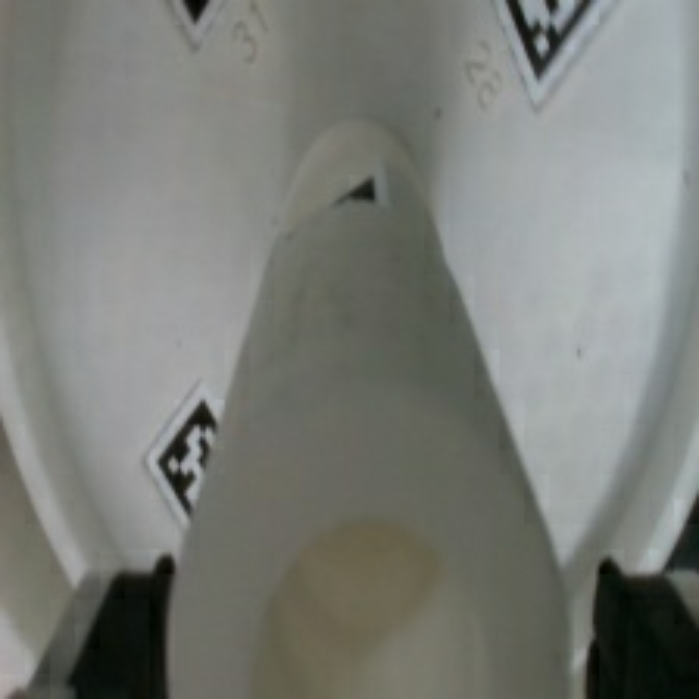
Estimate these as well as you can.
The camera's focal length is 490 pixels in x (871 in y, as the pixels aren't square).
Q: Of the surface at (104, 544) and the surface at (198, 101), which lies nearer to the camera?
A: surface at (198, 101)
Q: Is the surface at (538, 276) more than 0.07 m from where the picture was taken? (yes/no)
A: Yes
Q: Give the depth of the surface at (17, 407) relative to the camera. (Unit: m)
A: 0.138
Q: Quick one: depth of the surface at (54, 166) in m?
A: 0.133
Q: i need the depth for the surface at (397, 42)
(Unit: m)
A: 0.125
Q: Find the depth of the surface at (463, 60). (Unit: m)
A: 0.125
